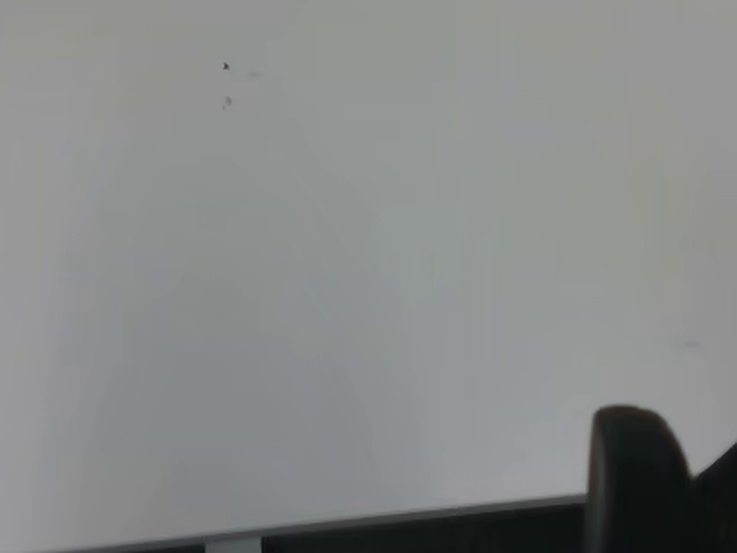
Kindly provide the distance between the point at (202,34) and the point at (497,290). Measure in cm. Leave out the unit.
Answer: 20.8
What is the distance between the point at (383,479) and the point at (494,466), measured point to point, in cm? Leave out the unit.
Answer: 4.8
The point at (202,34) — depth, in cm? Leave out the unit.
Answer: 57.1
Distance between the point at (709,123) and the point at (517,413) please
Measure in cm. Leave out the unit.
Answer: 18.1
